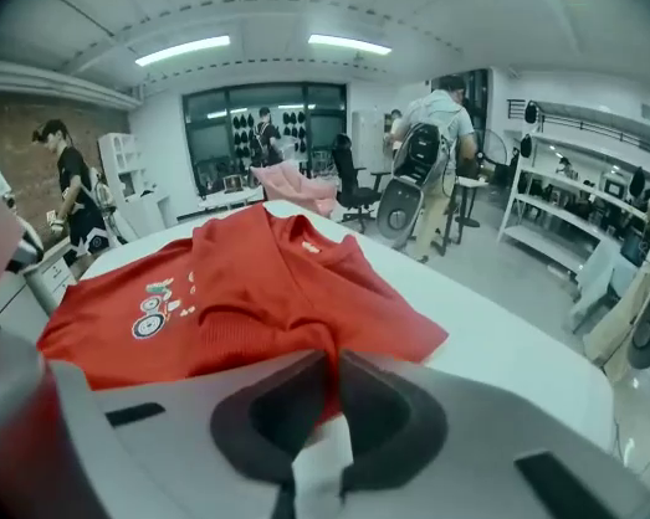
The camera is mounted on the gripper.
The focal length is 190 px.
the depth at the surface at (344,113) in metres? Estimated at 3.78 m.
the depth at the surface at (239,150) in metres? Estimated at 3.57 m.
the depth at the surface at (270,92) in metres? Estimated at 3.15 m.
the depth at the surface at (495,342) in metres? Estimated at 0.13 m.
the depth at the surface at (306,93) in metres? Estimated at 3.36 m.
the depth at the surface at (262,226) in metres? Estimated at 0.32 m.
Using depth, how far is the surface at (239,150) from the surface at (270,92) in metres? I get 1.44 m.
